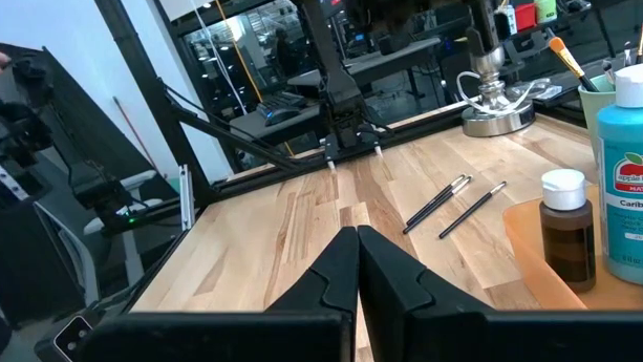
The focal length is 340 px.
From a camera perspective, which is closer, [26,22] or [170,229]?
[170,229]

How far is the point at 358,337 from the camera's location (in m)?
0.306

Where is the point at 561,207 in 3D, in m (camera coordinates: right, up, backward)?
(0.176, -0.019, -0.244)

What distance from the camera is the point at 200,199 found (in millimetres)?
793

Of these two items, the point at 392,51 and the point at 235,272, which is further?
the point at 392,51

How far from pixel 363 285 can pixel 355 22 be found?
1.569ft

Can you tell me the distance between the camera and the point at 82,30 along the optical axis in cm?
302.0

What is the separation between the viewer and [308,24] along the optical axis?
65.1 centimetres

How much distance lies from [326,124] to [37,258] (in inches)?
95.14

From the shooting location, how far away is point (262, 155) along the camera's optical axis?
0.781 meters

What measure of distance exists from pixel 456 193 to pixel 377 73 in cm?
80.9

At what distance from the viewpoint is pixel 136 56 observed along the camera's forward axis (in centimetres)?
67.3

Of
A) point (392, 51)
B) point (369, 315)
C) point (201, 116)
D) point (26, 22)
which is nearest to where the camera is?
point (369, 315)

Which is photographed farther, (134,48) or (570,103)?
(134,48)

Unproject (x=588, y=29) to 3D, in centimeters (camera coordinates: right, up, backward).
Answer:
(253.7, 143.3, -313.0)

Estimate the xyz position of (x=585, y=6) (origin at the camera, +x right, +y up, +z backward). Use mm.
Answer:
(1774, 1169, -2216)

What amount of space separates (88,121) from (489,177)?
9.527ft

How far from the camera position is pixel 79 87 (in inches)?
109.12

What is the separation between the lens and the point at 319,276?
7.1 cm

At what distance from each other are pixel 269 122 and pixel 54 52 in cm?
302.0

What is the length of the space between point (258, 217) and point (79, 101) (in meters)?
2.730

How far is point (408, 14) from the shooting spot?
0.420 meters

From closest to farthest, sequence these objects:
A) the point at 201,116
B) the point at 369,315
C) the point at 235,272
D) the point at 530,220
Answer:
the point at 369,315 → the point at 530,220 → the point at 235,272 → the point at 201,116
